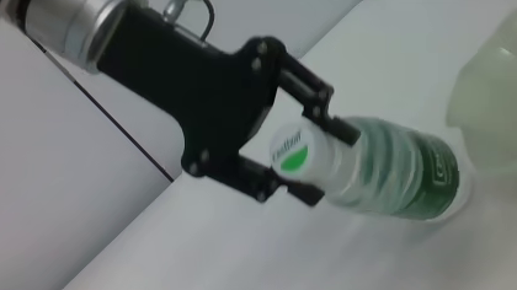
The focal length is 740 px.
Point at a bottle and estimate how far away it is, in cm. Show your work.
Position in the image: (392, 171)
Edge pixels: (361, 211), (374, 118)
Apparent span = sqrt((374 - 361)^2 + (211 - 118)^2) = 94 px
Real span: about 5.7 cm
Distance from the camera = focal length * real span / apparent span = 740 * 5.7 / 94 = 44.9 cm
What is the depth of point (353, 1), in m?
0.990
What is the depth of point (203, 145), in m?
0.410
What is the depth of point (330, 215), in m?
0.629
